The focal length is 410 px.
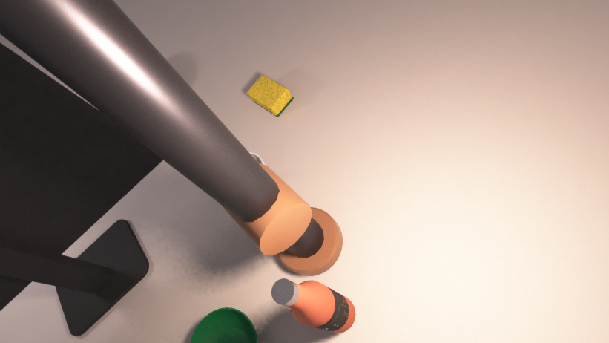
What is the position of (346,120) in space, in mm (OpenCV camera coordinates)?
(87, -104, 833)

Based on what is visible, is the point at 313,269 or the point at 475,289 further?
the point at 313,269

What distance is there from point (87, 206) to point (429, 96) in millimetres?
679

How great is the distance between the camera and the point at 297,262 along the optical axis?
705 millimetres

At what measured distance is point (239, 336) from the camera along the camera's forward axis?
28.34 inches

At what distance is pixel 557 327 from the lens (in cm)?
56.5

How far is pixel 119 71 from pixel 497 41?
0.725 meters

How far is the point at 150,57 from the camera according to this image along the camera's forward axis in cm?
31.9

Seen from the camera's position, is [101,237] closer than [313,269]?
No

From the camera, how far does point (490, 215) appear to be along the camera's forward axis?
0.657 m

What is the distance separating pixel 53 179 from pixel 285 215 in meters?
0.423

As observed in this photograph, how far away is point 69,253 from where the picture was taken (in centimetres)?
96.1

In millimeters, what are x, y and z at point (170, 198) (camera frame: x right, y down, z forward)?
(-302, 61, 917)

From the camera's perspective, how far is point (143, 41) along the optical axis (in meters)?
0.313

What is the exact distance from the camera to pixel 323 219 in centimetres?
72.1

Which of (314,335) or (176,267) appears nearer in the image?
(314,335)

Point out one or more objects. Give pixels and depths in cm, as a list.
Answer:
- monitor [45, 191]: 68.2 cm
- bottle [315, 304]: 53.0 cm
- sponge [270, 95]: 88.8 cm

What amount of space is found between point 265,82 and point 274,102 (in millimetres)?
64
